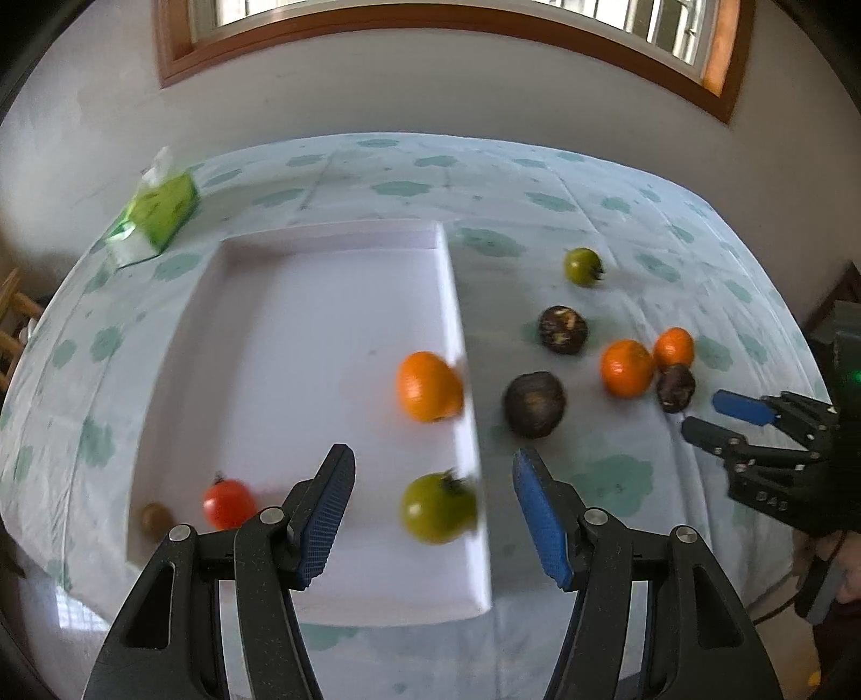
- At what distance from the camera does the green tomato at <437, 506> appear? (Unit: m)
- Close to 0.140 m.
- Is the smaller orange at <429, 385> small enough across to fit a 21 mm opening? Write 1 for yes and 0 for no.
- 0
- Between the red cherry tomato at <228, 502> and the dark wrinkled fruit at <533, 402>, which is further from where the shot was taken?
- It would be the dark wrinkled fruit.
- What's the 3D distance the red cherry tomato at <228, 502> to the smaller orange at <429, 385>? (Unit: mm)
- Best guess: 125 mm.
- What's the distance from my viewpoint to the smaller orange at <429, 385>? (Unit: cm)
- 17.6 cm from the camera.
